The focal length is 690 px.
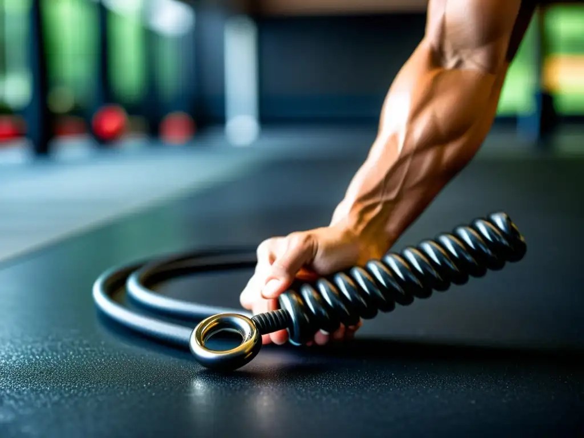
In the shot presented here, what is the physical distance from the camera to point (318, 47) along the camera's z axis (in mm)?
13406

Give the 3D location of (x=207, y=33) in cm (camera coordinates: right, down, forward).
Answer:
(-165, -364, 1345)

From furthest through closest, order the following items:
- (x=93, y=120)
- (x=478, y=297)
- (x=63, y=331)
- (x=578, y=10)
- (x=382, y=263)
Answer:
(x=578, y=10) → (x=93, y=120) → (x=478, y=297) → (x=63, y=331) → (x=382, y=263)

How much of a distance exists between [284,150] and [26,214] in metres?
5.09

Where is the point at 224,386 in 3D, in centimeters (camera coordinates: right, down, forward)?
(-8, 20, 82)

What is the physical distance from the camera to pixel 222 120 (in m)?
13.7

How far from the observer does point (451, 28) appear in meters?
1.01

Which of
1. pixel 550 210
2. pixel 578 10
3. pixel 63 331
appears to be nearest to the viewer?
pixel 63 331

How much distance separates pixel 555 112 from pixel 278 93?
580 cm

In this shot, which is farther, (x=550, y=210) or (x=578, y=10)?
(x=578, y=10)

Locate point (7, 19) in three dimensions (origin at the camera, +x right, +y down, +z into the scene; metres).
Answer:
(-2.90, -2.04, 6.98)

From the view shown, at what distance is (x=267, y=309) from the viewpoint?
934mm

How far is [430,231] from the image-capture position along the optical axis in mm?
2240

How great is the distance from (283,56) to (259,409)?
1319 cm

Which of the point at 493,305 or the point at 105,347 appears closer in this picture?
the point at 105,347

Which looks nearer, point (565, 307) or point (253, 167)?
point (565, 307)

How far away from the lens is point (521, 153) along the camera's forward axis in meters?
6.96

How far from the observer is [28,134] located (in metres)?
6.48

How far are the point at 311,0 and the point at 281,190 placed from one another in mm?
10419

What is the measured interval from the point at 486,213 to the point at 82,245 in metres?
1.60

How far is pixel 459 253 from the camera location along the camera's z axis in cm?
93

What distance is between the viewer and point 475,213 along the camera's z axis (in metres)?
2.77

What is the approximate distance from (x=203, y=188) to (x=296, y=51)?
10018mm
